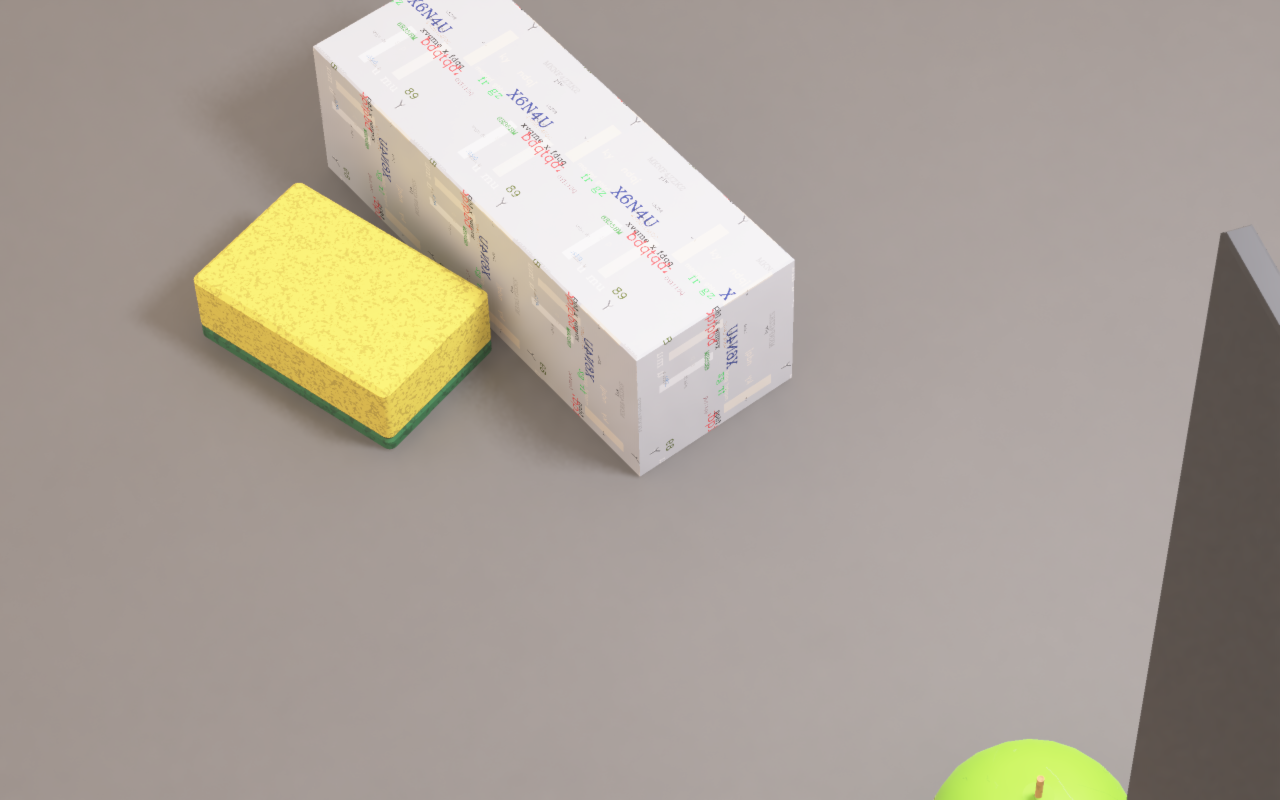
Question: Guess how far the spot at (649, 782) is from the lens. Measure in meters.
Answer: 1.3

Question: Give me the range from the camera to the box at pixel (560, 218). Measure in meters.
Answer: 1.3

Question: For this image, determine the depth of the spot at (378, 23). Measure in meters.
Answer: 1.4

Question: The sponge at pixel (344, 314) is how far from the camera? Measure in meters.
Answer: 1.3

